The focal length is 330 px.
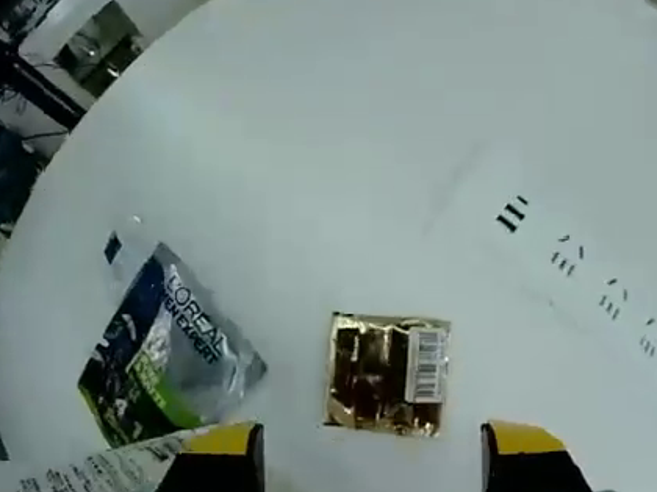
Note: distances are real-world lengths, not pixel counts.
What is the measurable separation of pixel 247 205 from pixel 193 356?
0.356 ft

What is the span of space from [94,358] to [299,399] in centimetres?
18.0

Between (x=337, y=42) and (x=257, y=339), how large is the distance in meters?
0.267

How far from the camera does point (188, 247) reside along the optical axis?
8.95 inches

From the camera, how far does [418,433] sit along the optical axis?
0.511ft

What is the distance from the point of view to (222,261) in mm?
217

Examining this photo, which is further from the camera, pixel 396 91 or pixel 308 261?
pixel 396 91

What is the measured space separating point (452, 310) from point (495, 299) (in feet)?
0.087

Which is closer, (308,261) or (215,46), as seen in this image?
(308,261)

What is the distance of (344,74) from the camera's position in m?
0.254

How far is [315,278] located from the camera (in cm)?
19.8

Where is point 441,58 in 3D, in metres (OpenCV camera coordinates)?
(0.091, -0.167, 0.242)

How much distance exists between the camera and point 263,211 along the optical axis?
22.2cm

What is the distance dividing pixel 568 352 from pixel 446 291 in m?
0.086

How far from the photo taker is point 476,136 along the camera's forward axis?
8.24 inches

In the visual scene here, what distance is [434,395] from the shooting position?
0.526ft

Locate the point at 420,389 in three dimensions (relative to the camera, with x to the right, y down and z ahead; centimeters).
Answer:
(4.9, 7.8, 16.3)

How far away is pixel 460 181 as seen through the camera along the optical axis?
20.0 centimetres

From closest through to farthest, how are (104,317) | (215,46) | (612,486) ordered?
(612,486), (104,317), (215,46)

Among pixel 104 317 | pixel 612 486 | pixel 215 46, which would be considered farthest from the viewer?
pixel 215 46

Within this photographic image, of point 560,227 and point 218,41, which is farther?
point 218,41

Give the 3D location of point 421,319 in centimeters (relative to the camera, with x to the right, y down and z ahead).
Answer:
(5.2, 4.1, 17.7)

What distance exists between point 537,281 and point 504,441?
12.7 centimetres
